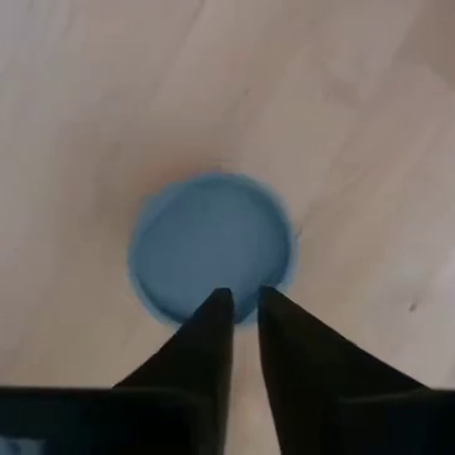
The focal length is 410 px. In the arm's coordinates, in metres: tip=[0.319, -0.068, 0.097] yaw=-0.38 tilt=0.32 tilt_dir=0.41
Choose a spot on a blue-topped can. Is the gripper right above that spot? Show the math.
Blue-topped can: pixel (214, 248)
Spot straight below the gripper: (203, 266)
Offset right in the image ≈ 0.005 m
Offset up in the image ≈ 0.007 m
Image right, in the arm's axes = (cos(yaw), sin(yaw)) = (cos(-0.38), sin(-0.38)) = (0.929, -0.371)
Image up, in the arm's axes = (-sin(yaw), cos(yaw)) = (0.371, 0.929)
Move = offset right * image right + offset up * image up = 0.005 * (0.929, -0.371) + 0.007 * (0.371, 0.929) = (0.007, 0.005) m
Goal = tip + move = (0.319, -0.068) + (0.007, 0.005) = (0.326, -0.063) m
Length of the move = sqrt(0.007^2 + 0.005^2) = 0.009 m
Lined up (within 0.02 m)? 0.009 < 0.02, so yes
